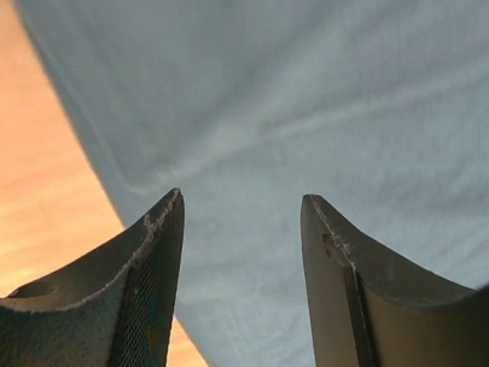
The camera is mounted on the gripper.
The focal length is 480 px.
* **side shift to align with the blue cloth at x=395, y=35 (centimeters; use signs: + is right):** 7
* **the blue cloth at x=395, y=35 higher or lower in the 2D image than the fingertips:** higher
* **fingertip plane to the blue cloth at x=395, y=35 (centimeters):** 9
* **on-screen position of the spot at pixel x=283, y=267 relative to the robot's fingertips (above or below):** below
